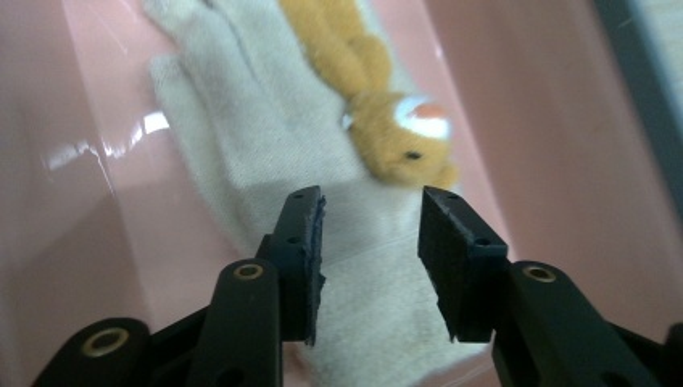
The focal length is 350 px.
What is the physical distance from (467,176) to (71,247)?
0.611 feet

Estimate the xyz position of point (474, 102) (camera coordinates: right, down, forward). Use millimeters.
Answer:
(71, -49, 187)

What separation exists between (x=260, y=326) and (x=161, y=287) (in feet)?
0.370

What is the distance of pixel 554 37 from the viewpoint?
138 millimetres

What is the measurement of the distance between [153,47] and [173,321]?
0.395ft

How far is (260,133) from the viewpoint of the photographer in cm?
11.1

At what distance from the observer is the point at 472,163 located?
191mm

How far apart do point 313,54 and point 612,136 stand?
0.116m

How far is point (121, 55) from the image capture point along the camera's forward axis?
0.500 ft

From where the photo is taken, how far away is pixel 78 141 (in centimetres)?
14.4

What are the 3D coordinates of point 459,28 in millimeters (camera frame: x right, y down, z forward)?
(62, -86, 182)

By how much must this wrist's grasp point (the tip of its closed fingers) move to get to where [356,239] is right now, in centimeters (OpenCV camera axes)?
(-0.5, 0.6, -0.9)

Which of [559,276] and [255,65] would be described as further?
[255,65]

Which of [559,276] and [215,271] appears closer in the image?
[559,276]

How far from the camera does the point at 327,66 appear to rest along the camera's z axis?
0.438ft

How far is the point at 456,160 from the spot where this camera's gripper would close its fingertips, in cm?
9.6

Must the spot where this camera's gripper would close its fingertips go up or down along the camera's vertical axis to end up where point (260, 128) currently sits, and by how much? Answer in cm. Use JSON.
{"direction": "up", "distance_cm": 2.8}

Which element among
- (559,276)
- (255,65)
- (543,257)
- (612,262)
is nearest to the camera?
(559,276)

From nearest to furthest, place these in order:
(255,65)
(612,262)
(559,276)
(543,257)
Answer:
(559,276), (255,65), (612,262), (543,257)

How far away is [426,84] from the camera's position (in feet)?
0.629

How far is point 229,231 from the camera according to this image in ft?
0.370

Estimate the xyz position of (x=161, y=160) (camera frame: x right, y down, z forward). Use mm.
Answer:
(-78, -15, 152)

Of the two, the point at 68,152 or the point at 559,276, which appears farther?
the point at 68,152

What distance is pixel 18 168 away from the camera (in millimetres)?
136

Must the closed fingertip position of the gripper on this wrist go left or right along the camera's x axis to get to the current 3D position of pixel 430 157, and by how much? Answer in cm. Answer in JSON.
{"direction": "right", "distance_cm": 2.2}

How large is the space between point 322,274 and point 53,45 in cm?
14.9
